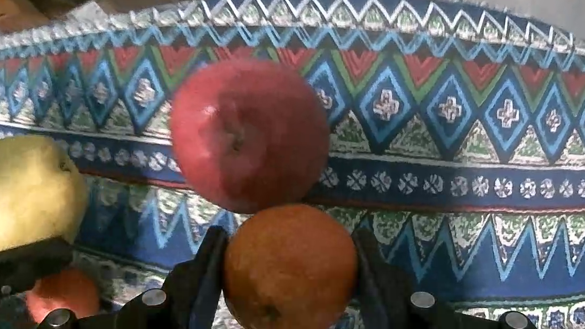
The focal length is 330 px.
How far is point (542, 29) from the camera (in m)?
0.153
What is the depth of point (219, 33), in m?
0.184
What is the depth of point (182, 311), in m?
0.073
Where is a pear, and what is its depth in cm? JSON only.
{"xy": [17, 194], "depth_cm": 10.3}
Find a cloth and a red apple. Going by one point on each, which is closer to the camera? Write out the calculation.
Cloth: pixel (487, 130), depth ≈ 15.9 cm
Red apple: pixel (247, 135), depth ≈ 12.2 cm
Comparison: 12.2 < 15.9
Closer to the camera: red apple
